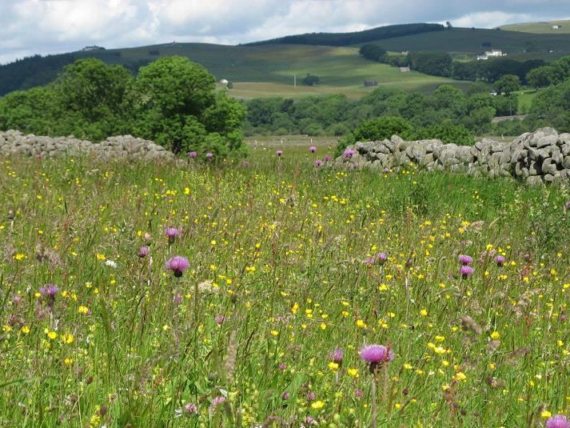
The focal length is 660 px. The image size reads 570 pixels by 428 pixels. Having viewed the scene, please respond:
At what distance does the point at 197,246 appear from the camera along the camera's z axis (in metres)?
5.20

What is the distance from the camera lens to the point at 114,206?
6.46 meters

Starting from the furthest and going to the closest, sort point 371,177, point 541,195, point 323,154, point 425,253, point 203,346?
1. point 323,154
2. point 371,177
3. point 541,195
4. point 425,253
5. point 203,346

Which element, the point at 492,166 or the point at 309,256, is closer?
the point at 309,256

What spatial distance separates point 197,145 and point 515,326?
24464 mm

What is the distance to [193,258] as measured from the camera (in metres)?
4.81

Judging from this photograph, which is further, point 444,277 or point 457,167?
point 457,167

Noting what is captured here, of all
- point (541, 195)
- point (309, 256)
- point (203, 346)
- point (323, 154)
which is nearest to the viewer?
point (203, 346)

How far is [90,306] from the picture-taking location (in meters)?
3.70

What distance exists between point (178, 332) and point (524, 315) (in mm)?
1827

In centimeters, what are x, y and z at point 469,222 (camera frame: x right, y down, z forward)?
(236, 10, 839)

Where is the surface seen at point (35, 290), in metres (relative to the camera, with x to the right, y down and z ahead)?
(-1.37, 0.42, 3.70)

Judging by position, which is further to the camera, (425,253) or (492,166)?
(492,166)

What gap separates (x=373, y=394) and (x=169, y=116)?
2831 cm

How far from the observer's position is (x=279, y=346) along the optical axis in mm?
3189

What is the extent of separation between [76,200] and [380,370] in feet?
17.8

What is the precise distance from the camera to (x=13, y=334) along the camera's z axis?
3009 mm

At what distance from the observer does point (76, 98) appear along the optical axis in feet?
115

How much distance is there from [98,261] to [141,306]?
4.15ft

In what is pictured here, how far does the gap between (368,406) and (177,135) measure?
86.2 ft

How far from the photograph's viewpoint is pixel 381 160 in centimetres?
1337

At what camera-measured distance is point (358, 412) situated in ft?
8.05

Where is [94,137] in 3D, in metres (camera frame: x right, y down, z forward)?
(-8.67, -3.50, 30.61)
